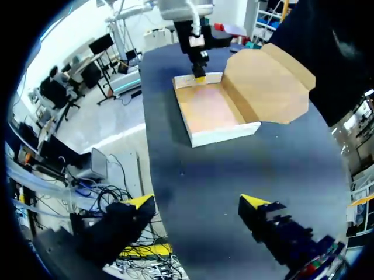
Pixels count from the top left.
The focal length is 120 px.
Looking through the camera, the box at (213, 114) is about 27.4 centimetres away.
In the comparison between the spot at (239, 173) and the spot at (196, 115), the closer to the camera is the spot at (239, 173).
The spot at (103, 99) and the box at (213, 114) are 195.4 centimetres apart.
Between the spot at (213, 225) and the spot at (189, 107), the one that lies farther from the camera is the spot at (189, 107).
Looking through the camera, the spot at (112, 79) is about 117.1 centimetres away.
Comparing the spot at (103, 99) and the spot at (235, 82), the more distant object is the spot at (103, 99).
